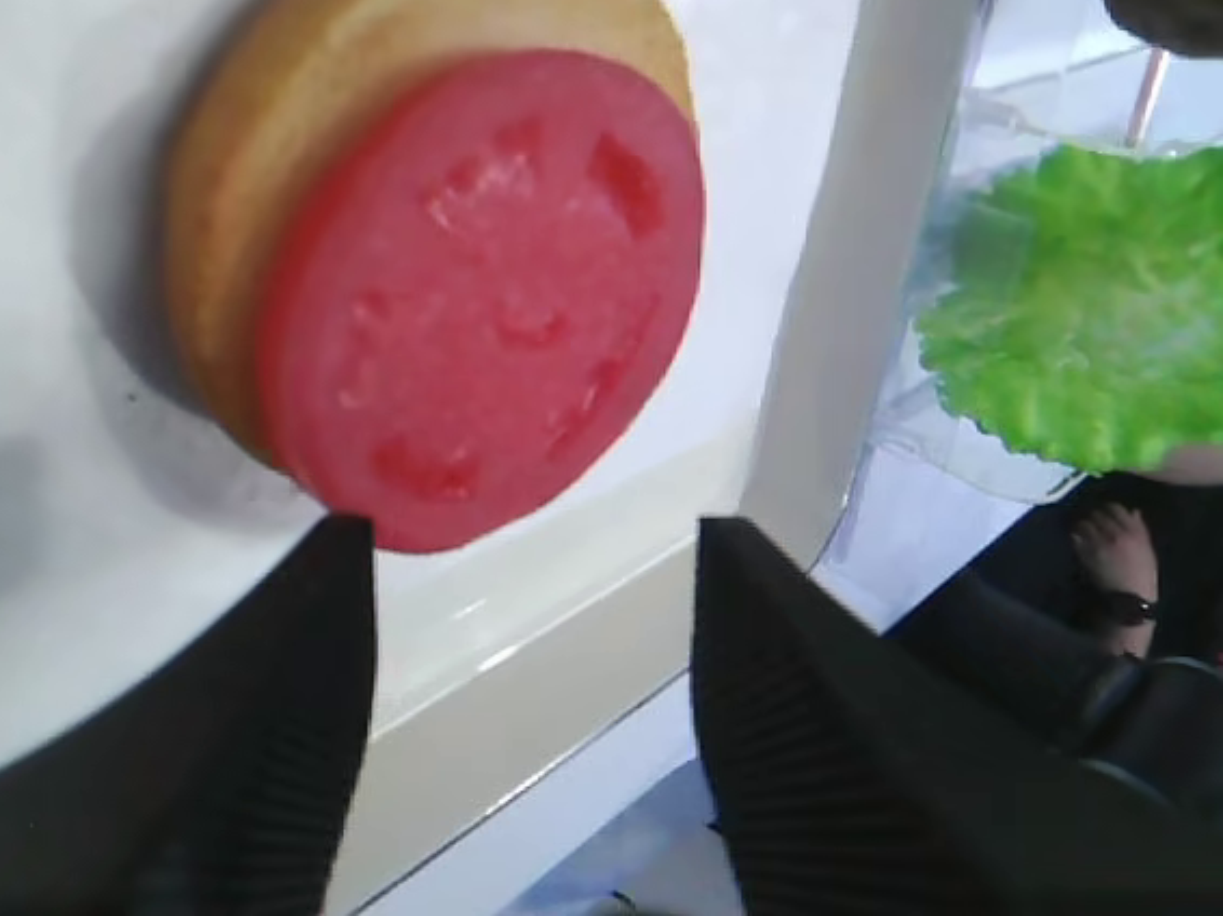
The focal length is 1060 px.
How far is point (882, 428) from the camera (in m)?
0.350
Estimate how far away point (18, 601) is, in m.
0.154
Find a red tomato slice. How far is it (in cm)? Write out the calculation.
Position in the image: (485, 279)
Endpoints: (302, 484), (669, 99)
Span in pixels = sqrt((669 - 302)^2 + (484 - 99)^2) = 532 px
Actual span ≈ 8.1 cm
Distance = focal length * actual span / span in pixels = 1060 * 8.1 / 532 = 16.1 cm
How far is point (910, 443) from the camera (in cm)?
34.2
